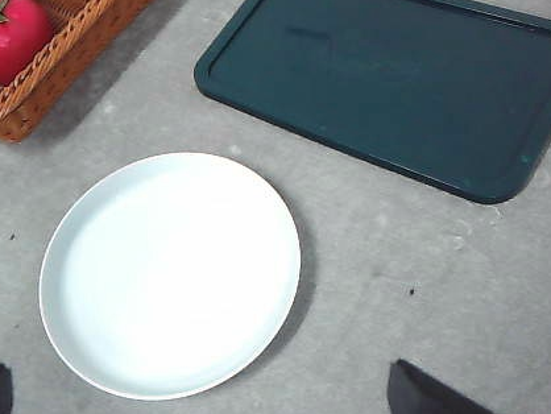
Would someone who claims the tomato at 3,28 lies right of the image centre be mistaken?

Yes.

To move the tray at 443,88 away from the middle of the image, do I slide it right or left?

Right.

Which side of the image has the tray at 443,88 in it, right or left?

Right.

